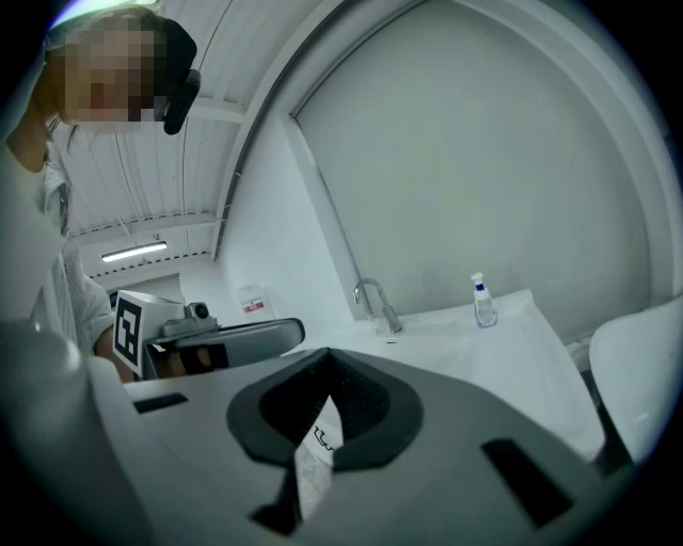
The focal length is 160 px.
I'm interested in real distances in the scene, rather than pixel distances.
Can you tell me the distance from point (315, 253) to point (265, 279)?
35.21 inches

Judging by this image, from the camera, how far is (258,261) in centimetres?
162.4

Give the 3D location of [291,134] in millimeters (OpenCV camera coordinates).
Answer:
(-353, -1041, 985)

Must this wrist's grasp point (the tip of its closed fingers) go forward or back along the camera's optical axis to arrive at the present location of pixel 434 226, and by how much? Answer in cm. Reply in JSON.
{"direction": "forward", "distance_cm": 54.2}

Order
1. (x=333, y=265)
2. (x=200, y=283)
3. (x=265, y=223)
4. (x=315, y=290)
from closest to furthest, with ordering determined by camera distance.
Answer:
1. (x=333, y=265)
2. (x=315, y=290)
3. (x=265, y=223)
4. (x=200, y=283)

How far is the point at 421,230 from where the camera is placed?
27.29 inches

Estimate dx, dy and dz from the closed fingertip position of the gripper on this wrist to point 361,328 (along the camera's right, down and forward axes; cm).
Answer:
(12.3, 24.0, 68.6)

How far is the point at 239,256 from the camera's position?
210.4cm

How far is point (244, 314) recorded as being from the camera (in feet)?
4.79

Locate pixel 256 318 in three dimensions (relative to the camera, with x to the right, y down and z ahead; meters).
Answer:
(-0.815, 0.466, 1.479)

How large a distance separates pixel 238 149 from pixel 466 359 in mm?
2295

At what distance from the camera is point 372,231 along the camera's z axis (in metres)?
0.86

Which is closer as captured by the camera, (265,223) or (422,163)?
(422,163)

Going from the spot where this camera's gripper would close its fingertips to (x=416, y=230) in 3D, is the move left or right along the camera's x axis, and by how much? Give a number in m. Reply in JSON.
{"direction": "right", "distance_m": 0.377}

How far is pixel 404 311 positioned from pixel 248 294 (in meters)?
1.45

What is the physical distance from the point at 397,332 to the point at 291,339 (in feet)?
2.00

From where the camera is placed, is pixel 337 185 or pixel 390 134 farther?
pixel 337 185

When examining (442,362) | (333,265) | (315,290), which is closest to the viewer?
(442,362)

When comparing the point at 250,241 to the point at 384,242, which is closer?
the point at 384,242

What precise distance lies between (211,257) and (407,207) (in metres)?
4.60

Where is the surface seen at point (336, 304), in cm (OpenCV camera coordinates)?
(-1.0, 19.4, 94.3)

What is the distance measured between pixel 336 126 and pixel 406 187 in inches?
26.14

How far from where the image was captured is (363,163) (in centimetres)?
80.4

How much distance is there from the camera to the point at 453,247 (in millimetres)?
613

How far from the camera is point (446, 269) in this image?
0.65 meters

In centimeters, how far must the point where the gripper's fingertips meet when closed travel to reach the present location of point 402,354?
50.0

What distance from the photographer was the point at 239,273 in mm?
2237
